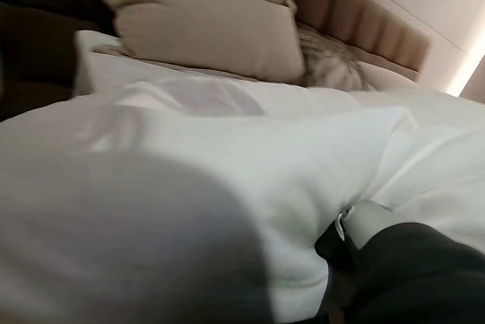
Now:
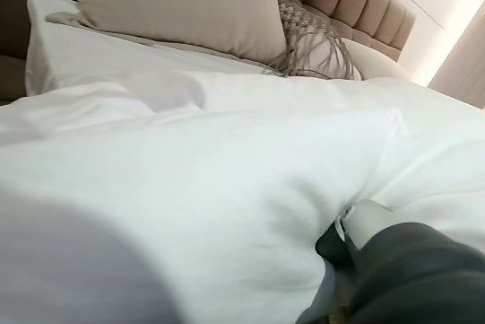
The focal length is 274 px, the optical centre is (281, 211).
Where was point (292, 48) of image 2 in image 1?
[310, 71]
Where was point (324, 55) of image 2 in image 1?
[341, 76]
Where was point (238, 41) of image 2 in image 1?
[259, 66]
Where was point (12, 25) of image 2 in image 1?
[63, 59]
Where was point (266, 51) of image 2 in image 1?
[286, 74]
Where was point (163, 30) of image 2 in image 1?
[192, 58]
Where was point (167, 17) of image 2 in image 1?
[196, 47]
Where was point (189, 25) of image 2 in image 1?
[215, 53]
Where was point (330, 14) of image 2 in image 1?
[347, 42]
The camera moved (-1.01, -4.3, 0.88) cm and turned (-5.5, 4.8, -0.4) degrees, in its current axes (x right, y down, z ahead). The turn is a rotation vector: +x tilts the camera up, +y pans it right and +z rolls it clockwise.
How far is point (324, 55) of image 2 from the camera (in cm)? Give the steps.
In image 1: (341, 76)
Lens distortion: small
Without the rotation = (341, 76) rotated by (5.5, -4.8, 0.4) degrees = (321, 44)
Shift in y = 44 - 55 = -11 px
Pixels from centre = 44 - 211 = -167 px
Depth = (focal length · move down - pixels from centre · move ahead) / shift = (274 · (-4.3) - (-167) · 0.88) / (-11) = (-1178.2 - (-146.96)) / (-11) = -1031.24 / (-11) = 93.7 cm
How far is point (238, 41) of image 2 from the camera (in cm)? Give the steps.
In image 1: (259, 66)
Lens distortion: small
Without the rotation = (259, 66) rotated by (5.5, -4.8, 0.4) degrees = (235, 28)
Shift in y = 28 - 41 = -13 px
Pixels from centre = 28 - 211 = -183 px
Depth = (focal length · move down - pixels from centre · move ahead) / shift = (274 · (-4.3) - (-183) · 0.88) / (-13) = (-1178.2 - (-161.04)) / (-13) = -1017.16 / (-13) = 78.2 cm
